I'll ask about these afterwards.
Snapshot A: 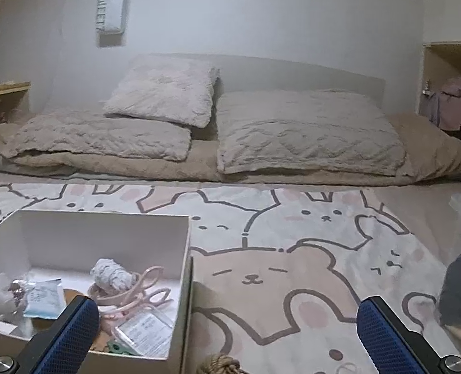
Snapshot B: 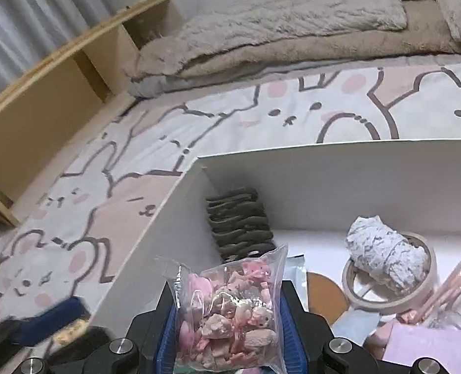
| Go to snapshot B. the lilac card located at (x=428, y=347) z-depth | 6.0 inches. |
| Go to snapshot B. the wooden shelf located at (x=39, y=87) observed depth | 35.7 inches. |
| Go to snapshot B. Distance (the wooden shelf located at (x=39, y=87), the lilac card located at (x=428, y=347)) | 47.9 inches. |
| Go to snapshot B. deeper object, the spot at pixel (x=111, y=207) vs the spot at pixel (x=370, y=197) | The spot at pixel (x=111, y=207). |
